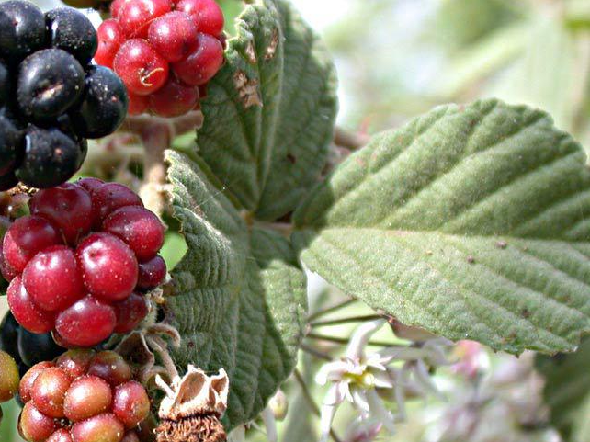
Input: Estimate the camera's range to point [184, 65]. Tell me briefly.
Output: Depth: 12.4 cm.
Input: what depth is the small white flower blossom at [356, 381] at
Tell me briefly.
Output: The small white flower blossom at [356, 381] sits about 14.4 cm away.
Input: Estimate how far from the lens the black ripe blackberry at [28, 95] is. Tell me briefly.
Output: It's roughly 10.8 cm from the lens.
